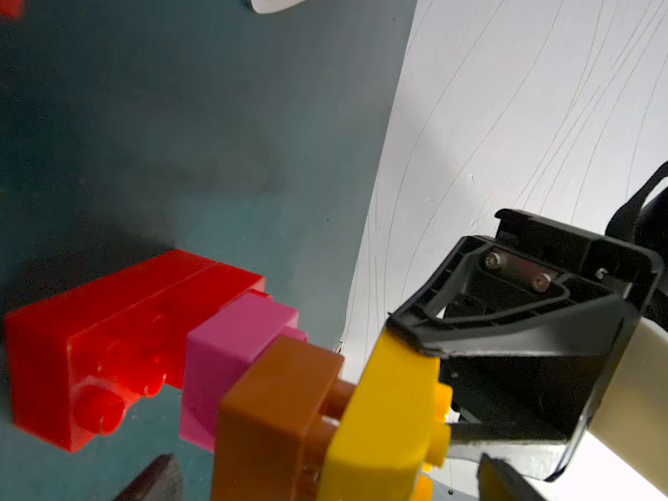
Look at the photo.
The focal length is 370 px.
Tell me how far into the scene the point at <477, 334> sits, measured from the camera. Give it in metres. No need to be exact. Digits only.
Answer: 0.12
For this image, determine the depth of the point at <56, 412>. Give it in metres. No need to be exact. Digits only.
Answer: 0.09
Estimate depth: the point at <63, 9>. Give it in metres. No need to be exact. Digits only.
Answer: 0.08
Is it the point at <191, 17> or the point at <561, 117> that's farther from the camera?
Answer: point at <561, 117>
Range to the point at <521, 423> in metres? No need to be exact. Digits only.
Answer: 0.15
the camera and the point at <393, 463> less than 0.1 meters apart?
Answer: yes
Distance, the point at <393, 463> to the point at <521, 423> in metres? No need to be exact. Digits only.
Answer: 0.10
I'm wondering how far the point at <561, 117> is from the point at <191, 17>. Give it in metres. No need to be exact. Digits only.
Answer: 0.65
